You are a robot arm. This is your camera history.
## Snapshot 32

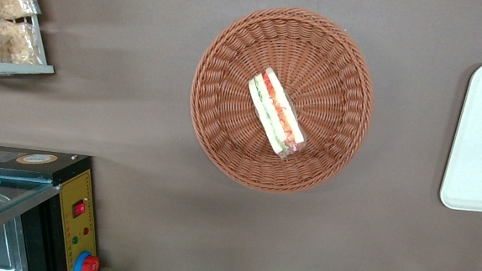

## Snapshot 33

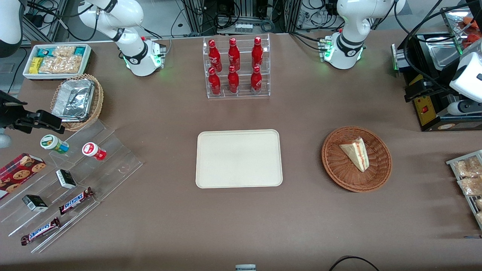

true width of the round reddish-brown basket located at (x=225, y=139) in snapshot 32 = 292 millimetres
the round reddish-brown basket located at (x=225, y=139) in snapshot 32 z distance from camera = 587 millimetres
